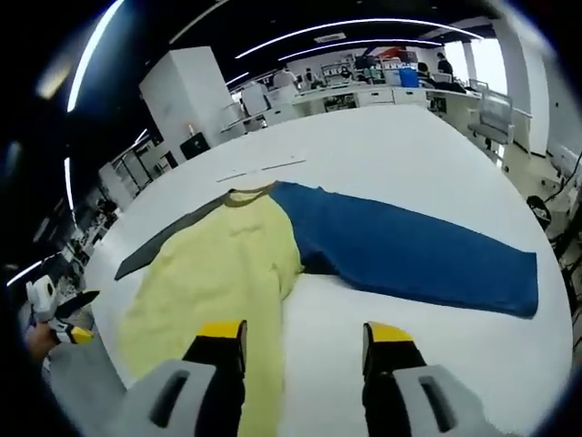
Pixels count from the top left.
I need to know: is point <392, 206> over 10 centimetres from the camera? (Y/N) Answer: Y
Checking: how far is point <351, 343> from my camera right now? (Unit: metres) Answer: I'd estimate 0.134 metres.
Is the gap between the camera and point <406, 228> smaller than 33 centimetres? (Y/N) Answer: Y
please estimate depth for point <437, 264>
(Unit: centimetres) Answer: Estimated at 15.5 centimetres.
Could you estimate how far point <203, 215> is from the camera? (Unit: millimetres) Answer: That's 384 millimetres.
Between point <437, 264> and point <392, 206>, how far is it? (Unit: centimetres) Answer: 10.6 centimetres
